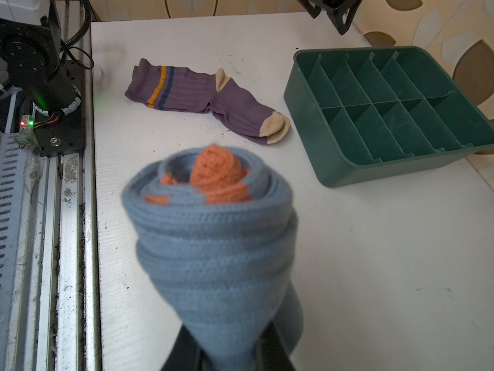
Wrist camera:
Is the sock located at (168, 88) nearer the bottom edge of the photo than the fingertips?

No.

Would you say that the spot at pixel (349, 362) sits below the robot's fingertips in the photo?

Yes.

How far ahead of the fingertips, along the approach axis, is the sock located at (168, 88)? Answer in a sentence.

The sock located at (168, 88) lies ahead of the gripper tips, along the gripper axis, by 14.9in.

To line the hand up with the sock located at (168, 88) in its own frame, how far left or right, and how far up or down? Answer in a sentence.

The alignment correction needed for the sock located at (168, 88) in the gripper's frame is 4.2in left and 2.2in up.

